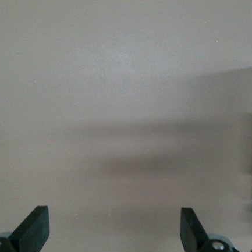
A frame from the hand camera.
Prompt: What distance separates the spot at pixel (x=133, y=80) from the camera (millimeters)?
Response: about 512mm

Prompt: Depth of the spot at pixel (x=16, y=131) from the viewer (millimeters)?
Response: about 537mm

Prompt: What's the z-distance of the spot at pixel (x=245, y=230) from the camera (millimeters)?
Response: about 555mm

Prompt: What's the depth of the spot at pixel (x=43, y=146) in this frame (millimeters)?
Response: about 540mm

